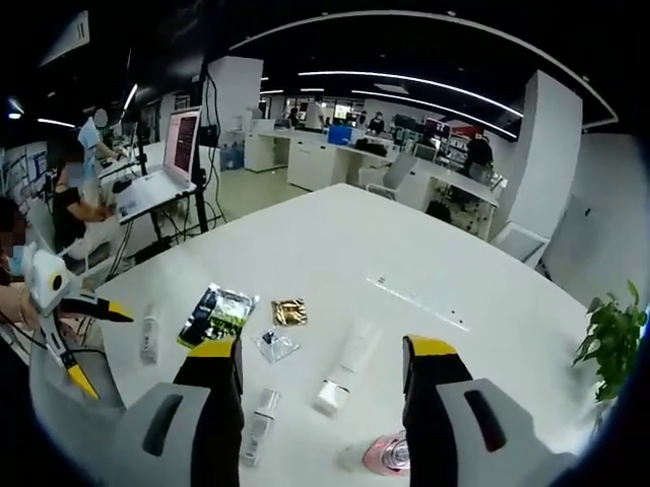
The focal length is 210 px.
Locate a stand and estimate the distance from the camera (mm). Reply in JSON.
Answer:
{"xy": [200, 211], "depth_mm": 772}

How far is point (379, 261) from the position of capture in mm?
575

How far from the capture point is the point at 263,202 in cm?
252.1

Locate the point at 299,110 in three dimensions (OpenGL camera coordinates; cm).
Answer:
(-57.0, 333.9, -457.4)

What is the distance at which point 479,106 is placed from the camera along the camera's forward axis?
3567 mm

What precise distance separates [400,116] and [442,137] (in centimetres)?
124.9

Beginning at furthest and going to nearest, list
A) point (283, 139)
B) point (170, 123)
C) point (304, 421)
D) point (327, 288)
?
point (283, 139) → point (170, 123) → point (327, 288) → point (304, 421)

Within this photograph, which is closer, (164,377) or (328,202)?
(164,377)

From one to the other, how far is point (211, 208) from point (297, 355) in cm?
215.4

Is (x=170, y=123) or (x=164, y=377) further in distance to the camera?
(x=170, y=123)

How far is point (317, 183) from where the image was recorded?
9.280 feet

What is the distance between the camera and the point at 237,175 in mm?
3397

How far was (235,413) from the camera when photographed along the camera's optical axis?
62 millimetres

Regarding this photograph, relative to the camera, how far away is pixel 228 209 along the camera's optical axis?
229.0cm

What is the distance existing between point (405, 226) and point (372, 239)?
0.208m

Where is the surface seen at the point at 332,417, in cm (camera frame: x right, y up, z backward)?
(1.5, -25.4, -23.9)

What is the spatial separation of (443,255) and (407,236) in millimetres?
144

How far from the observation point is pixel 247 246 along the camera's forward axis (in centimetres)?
56.9
